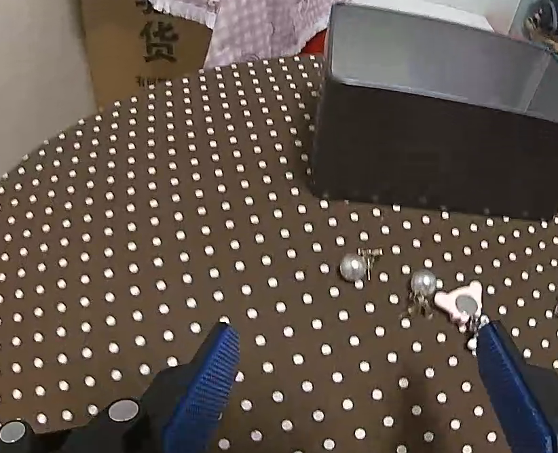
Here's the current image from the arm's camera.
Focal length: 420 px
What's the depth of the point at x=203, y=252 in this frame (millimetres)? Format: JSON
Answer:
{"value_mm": 186}
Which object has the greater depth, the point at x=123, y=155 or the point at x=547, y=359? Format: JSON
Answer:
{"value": "point at x=123, y=155"}
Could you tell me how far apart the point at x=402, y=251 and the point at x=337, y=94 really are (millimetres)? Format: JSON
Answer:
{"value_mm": 79}
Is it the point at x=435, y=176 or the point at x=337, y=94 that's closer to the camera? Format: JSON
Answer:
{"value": "point at x=337, y=94"}
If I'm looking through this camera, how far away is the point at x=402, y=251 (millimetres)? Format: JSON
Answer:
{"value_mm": 190}
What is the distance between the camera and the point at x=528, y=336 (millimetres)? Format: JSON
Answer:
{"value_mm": 160}
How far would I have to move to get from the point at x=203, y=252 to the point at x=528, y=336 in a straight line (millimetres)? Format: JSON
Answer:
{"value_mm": 151}
